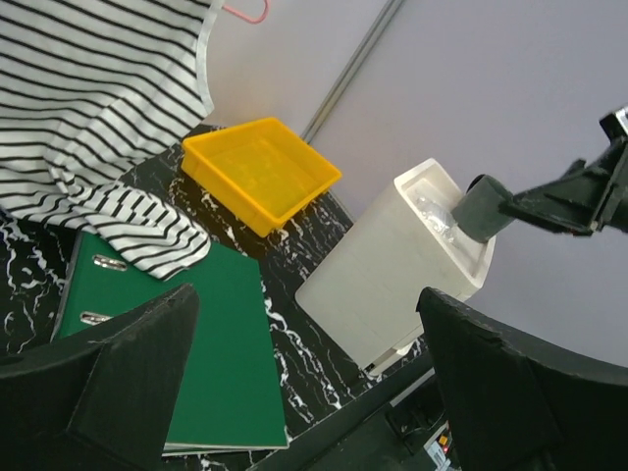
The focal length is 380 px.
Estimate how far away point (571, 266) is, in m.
0.794
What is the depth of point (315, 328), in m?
0.666
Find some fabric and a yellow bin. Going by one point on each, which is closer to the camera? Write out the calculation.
Fabric: at (103, 83), depth ~ 44.9 cm
Yellow bin: at (256, 166), depth ~ 92.0 cm
Depths: 44.9 < 92.0
Answer: fabric
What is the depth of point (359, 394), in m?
0.619
